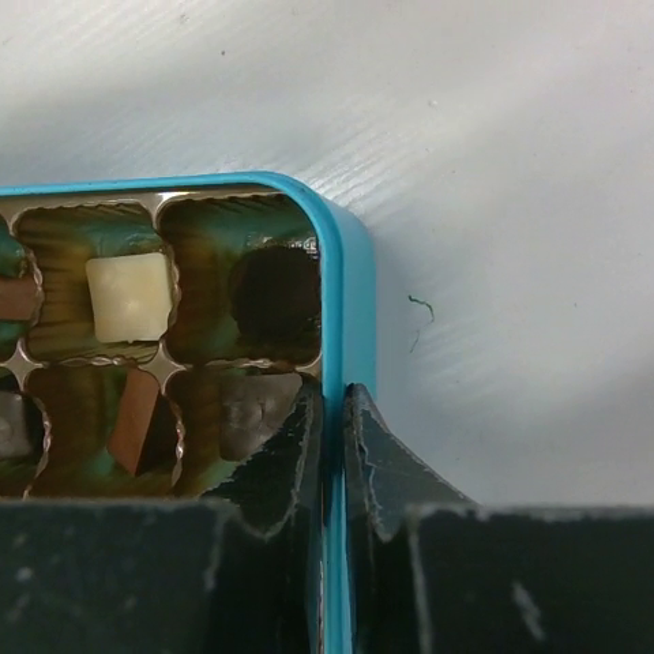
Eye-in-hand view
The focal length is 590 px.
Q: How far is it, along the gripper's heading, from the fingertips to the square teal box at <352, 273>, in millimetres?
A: approximately 23 millimetres
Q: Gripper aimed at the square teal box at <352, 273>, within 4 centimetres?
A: yes
